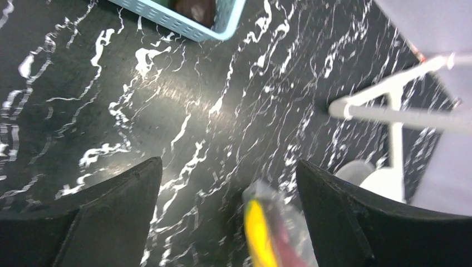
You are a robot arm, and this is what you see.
the yellow slider observed depth: 16 inches
